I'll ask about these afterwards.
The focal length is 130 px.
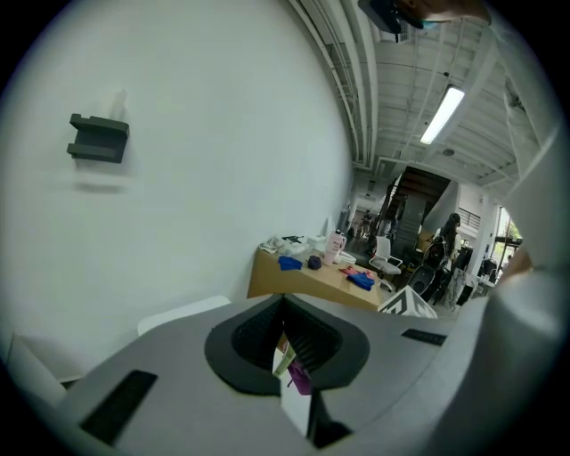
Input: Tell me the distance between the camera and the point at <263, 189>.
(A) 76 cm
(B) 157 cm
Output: A
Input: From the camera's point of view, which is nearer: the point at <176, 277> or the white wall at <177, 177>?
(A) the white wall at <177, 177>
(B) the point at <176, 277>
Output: A
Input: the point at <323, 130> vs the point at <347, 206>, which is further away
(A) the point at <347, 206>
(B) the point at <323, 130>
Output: A
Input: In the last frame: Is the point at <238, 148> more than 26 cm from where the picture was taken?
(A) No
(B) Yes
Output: B
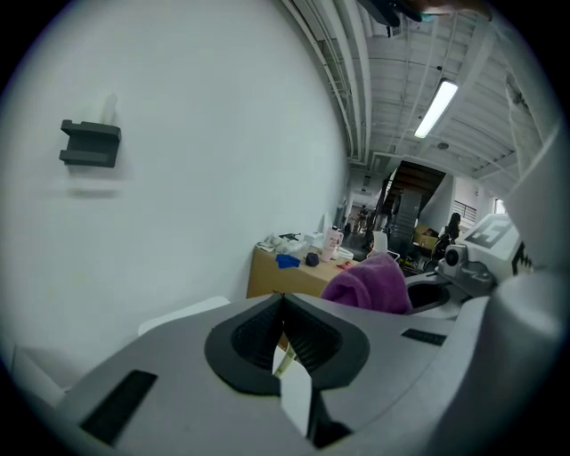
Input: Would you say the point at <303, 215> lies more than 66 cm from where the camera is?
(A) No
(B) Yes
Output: B
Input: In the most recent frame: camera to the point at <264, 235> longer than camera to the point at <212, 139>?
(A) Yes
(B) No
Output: A
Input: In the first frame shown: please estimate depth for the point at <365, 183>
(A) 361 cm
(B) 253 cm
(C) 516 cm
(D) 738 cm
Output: A
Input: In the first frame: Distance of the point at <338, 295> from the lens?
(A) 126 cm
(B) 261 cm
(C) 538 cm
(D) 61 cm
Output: D
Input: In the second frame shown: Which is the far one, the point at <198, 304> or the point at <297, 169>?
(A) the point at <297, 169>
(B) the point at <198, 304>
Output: A
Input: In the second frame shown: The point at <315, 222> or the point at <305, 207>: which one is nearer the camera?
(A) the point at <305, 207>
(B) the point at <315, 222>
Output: A
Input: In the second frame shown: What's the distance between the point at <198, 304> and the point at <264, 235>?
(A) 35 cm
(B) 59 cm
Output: B
